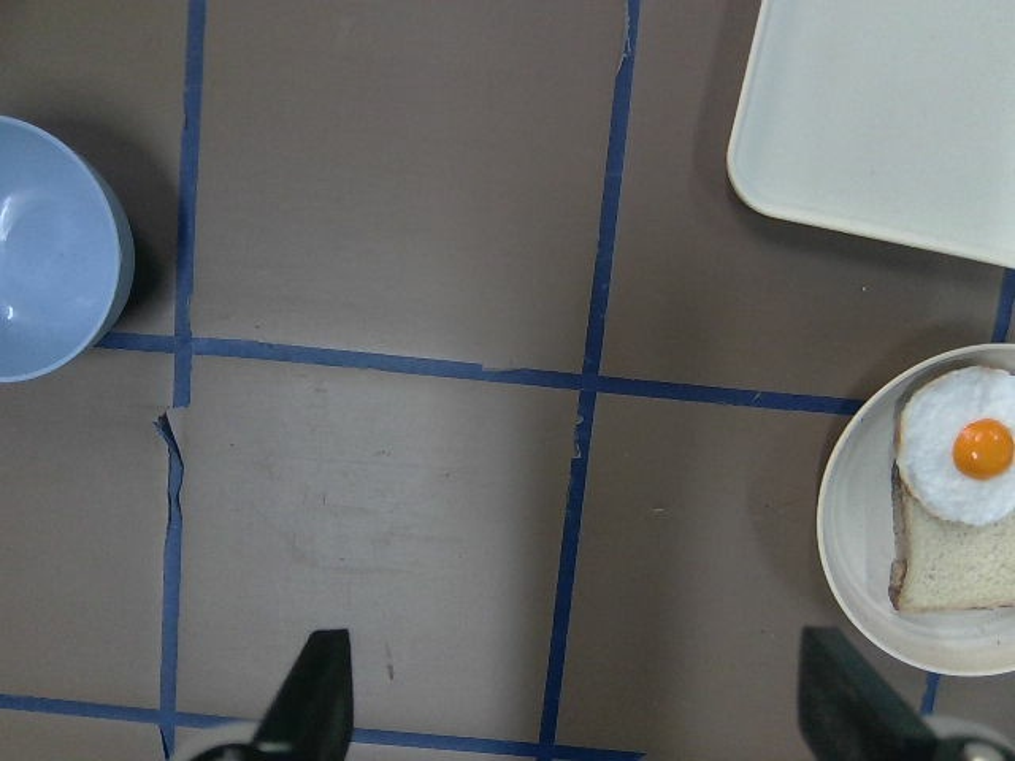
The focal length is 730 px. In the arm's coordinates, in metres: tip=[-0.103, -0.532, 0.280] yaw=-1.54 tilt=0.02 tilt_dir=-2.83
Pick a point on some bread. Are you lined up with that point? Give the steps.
Bread: at (953, 566)
Spot straight below the gripper: (529, 419)
Error right in the image ~ 0.251 m
Error up in the image ~ -0.091 m
Image right, in the arm's axes = (cos(yaw), sin(yaw)) = (cos(-1.54), sin(-1.54)) = (0.031, -1.000)
Image up, in the arm's axes = (-sin(yaw), cos(yaw)) = (1.000, 0.031)
Move = error right * image right + error up * image up = 0.251 * (0.031, -1.000) + (-0.091) * (1.000, 0.031) = (-0.083, -0.254) m
Goal = tip + move = (-0.103, -0.532) + (-0.083, -0.254) = (-0.186, -0.786) m
Distance to move = sqrt((-0.083)**2 + (-0.254)**2) = 0.267 m
Lined up (within 0.02 m)? 0.267 >= 0.02, so no
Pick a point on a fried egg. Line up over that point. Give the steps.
Fried egg: at (957, 424)
Spot straight below the gripper: (529, 419)
Error right in the image ~ 0.241 m
Error up in the image ~ -0.001 m
Image right, in the arm's axes = (cos(yaw), sin(yaw)) = (cos(-1.54), sin(-1.54)) = (0.031, -1.000)
Image up, in the arm's axes = (-sin(yaw), cos(yaw)) = (1.000, 0.031)
Move = error right * image right + error up * image up = 0.241 * (0.031, -1.000) + (-0.001) * (1.000, 0.031) = (0.006, -0.241) m
Goal = tip + move = (-0.103, -0.532) + (0.006, -0.241) = (-0.097, -0.773) m
Distance to move = sqrt(0.006**2 + (-0.241)**2) = 0.241 m
Lined up before moving (within 0.02 m)? 0.241 >= 0.02, so no
